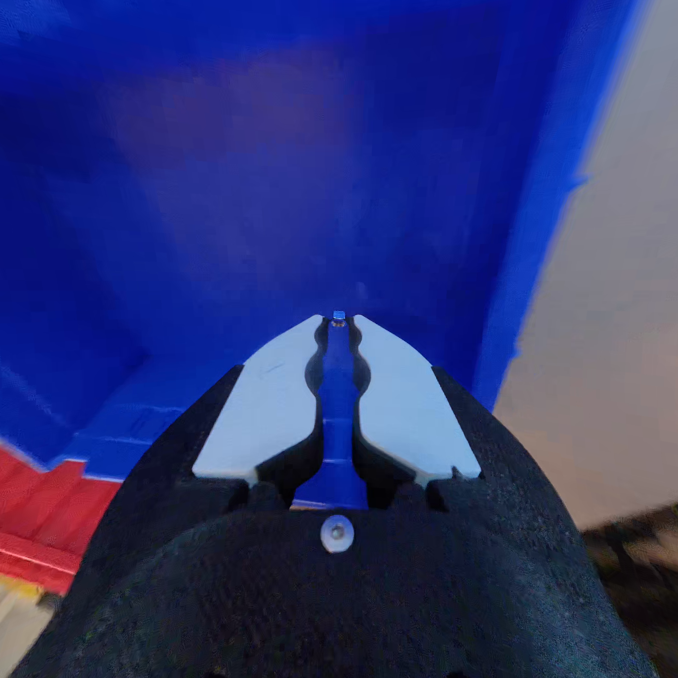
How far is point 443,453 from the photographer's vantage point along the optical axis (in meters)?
0.068

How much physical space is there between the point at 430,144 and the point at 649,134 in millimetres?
88

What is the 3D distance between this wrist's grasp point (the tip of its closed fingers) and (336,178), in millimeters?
73

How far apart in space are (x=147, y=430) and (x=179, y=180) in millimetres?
167

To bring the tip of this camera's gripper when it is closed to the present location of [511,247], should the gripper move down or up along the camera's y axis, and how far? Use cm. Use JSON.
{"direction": "up", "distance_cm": 2.6}

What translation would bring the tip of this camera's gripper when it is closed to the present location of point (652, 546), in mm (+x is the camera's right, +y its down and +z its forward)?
(1340, 897, 1071)

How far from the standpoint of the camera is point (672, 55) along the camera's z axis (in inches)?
4.12

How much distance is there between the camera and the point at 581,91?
0.262 ft

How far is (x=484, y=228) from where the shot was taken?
0.137 metres

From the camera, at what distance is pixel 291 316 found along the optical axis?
0.206 m

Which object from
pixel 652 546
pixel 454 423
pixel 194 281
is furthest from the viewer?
pixel 652 546

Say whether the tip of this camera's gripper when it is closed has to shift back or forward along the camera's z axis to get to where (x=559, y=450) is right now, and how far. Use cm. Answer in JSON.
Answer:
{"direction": "forward", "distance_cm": 10.2}

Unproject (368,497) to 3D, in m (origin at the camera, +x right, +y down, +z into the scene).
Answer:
(0.016, 0.086, 0.154)

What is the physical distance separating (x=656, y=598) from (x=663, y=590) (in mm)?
44

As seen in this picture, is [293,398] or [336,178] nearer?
[293,398]

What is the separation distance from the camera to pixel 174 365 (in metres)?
0.251

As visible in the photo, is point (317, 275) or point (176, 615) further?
point (317, 275)

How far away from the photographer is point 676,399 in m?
0.196

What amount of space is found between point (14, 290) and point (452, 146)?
259 millimetres

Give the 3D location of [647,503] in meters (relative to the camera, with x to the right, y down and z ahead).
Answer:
(0.293, 0.157, 0.271)

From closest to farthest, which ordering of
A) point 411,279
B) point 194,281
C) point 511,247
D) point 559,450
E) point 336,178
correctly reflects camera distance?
point 511,247, point 336,178, point 411,279, point 194,281, point 559,450

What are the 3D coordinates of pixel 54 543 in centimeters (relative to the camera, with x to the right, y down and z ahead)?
(-29.3, 21.1, 29.3)

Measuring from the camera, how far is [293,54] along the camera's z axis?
0.393 ft

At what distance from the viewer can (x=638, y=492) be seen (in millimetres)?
263

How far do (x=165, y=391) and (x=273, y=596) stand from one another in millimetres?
227

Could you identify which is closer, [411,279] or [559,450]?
[411,279]

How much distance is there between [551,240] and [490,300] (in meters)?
0.032
